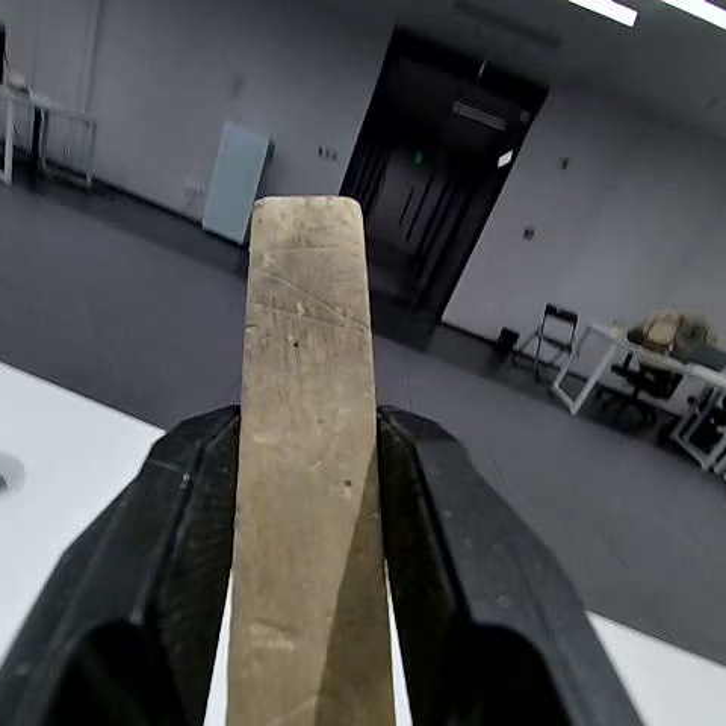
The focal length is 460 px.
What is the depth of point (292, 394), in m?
0.10
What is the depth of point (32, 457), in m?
0.37
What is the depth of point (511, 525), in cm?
6.2
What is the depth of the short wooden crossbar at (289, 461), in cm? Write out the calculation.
Physical size ≈ 2.7 cm
Edges: (238, 461), (377, 461)
Apparent size = 377 - 238 = 139 px
Distance = focal length · physical size / apparent size = 460 · 2.7 / 139 = 8.9 cm
